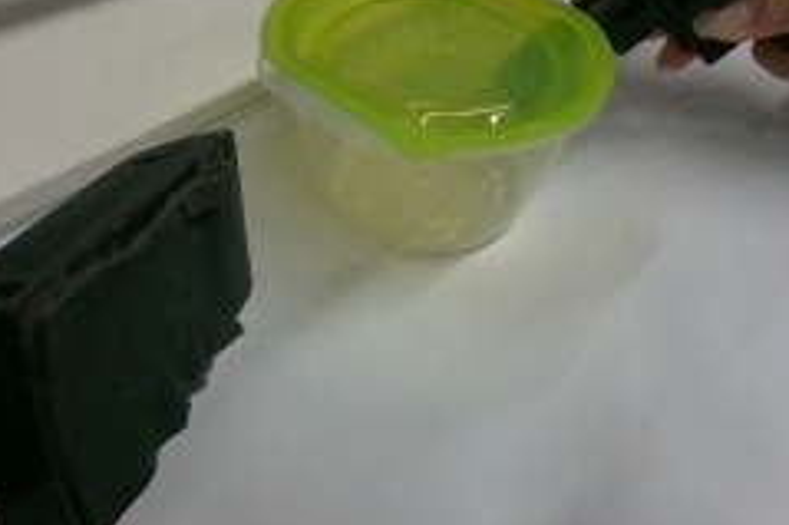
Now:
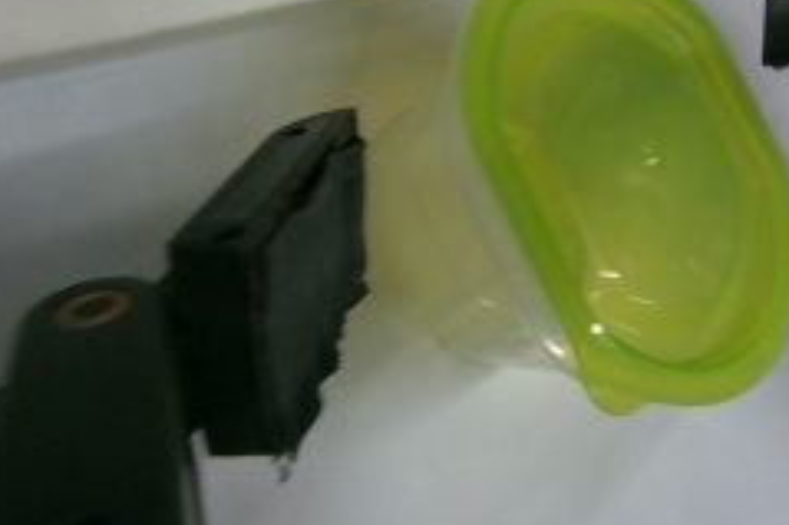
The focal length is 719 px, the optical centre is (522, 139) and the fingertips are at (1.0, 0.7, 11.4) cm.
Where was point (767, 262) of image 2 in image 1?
[576, 46]
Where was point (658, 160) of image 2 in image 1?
[456, 46]
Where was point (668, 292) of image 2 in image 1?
[512, 95]
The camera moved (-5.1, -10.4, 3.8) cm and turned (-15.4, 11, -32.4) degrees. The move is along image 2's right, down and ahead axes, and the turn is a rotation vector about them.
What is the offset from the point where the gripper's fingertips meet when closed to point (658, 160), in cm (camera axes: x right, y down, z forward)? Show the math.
Same point in image 1: (456, 46)
Lens distortion: small
Corrected for the turn = (456, 46) rotated by (15.4, -11, 32.4) degrees = (434, -224)
Parallax in y = -224 − 160 = -384 px
Pixels from centre = -224 − 139 = -363 px
Depth = (focal length × move down − pixels from centre × move ahead) ÷ parallax = (719 × (-10.4) − (-363) × 3.8) ÷ (-384) = (-7477.6 − (-1379.4)) ÷ (-384) = -6098.2 ÷ (-384) = 15.9 cm
Right of the camera = (x − centre x) × depth ÷ focal length = (658 − 522) × 15.9 ÷ 719 = 3.0 cm
Down from the camera = (y − centre y) × depth ÷ focal length = (160 − 139) × 15.9 ÷ 719 = 0.5 cm
From the fingertips = (right, down, depth) − fingertips = (3.0, 0.5, 15.9) − (1.0, 0.7, 11.4) = (2.0, -0.2, 4.5) cm
Between the fingers? no
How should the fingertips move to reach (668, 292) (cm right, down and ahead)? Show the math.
Same point in image 1: (512, 95)
Lens distortion: small
Corrected for the turn = (512, 95) rotated by (15.4, -11, 32.4) degrees = (458, -138)
Parallax in y = -138 − 292 = -430 px
Pixels from centre = -138 − 139 = -277 px
Depth = (focal length × move down − pixels from centre × move ahead) ÷ parallax = (719 × (-10.4) − (-277) × 3.8) ÷ (-430) = (-7477.6 − (-1052.6)) ÷ (-430) = -6425 ÷ (-430) = 14.9 cm
Right of the camera = (x − centre x) × depth ÷ focal length = (668 − 522) × 14.9 ÷ 719 = 3.0 cm
Down from the camera = (y − centre y) × depth ÷ focal length = (292 − 139) × 14.9 ÷ 719 = 3.2 cm
From the fingertips = (right, down, depth) − fingertips = (3.0, 3.2, 14.9) − (1.0, 0.7, 11.4) = (2.0, 2.5, 3.5) cm
Between the fingers? no
